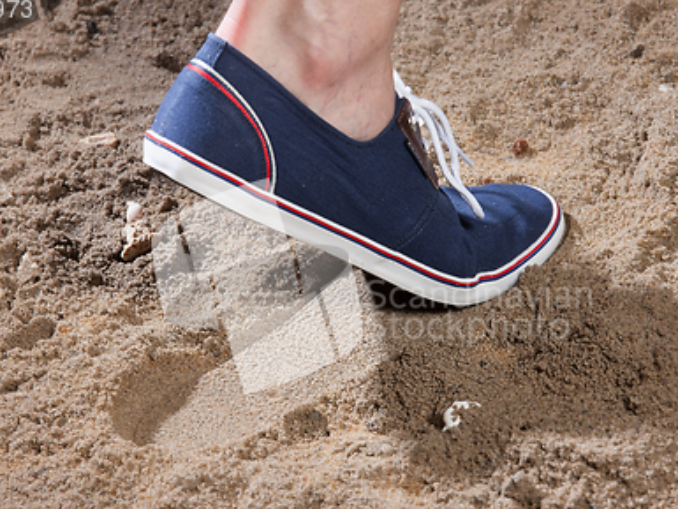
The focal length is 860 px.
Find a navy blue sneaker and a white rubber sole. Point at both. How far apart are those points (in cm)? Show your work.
Navy blue sneaker: at (347, 182), depth: about 54.4 cm
White rubber sole: at (344, 236), depth: about 55.4 cm
Difference in the image plane: about 3.4 cm
Depth difference = 55.4 - 54.4 = 1.0 cm
Distance = sqrt(difference in the image plane^2 + depth difference^2) = sqrt(3.4^2 + 1.0^2) = 3.5 cm
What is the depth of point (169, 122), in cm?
51.2
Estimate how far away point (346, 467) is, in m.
0.52
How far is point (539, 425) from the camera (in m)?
0.53
